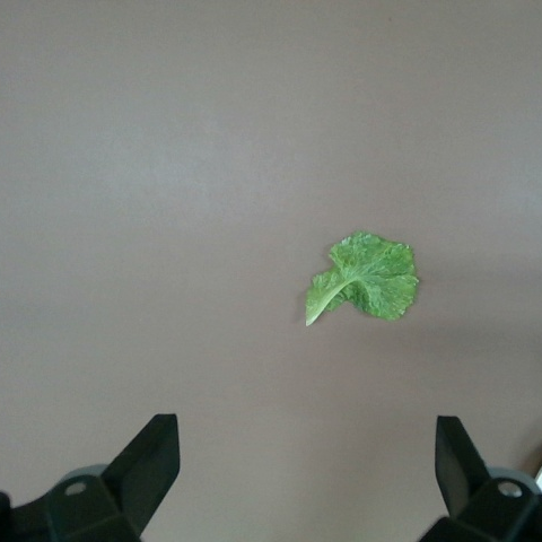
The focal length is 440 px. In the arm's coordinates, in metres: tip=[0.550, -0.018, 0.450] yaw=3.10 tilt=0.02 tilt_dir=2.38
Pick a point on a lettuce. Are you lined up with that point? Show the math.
Lettuce: at (372, 276)
Going straight down, the gripper lands at: (323, 289)
Offset right in the picture ≈ 0.067 m
Offset up in the picture ≈ 0.017 m
Picture right, in the arm's axes = (cos(yaw), sin(yaw)) = (cos(3.10), sin(3.10)) = (-0.999, 0.042)
Picture up, in the arm's axes = (-sin(yaw), cos(yaw)) = (-0.042, -0.999)
Move = offset right × picture right + offset up × picture up = 0.067 × (-0.999, 0.042) + 0.017 × (-0.042, -0.999) = (-0.068, -0.014) m
New position = tip + move = (0.550, -0.018) + (-0.068, -0.014) = (0.482, -0.032) m
Length of the move = √((-0.068)² + (-0.014)²) = 0.069 m
Lined up (within 0.02 m)? 0.069 ≥ 0.02, so no
